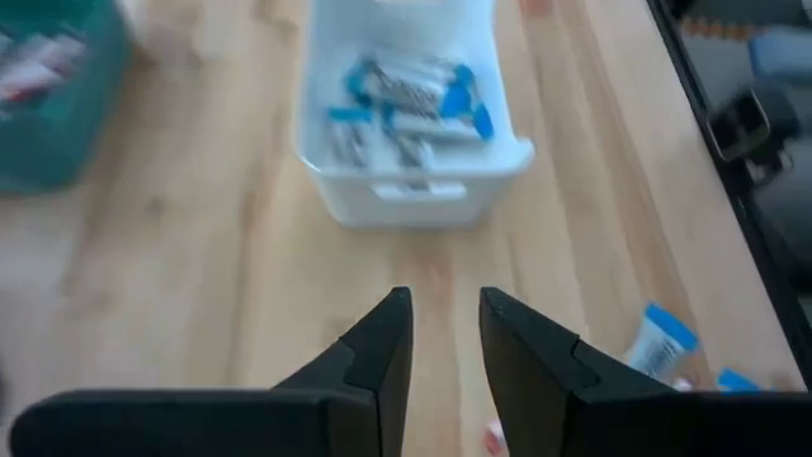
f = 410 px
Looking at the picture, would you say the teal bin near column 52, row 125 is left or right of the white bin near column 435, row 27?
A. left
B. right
A. left
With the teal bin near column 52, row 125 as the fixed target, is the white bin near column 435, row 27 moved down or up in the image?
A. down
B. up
A. down
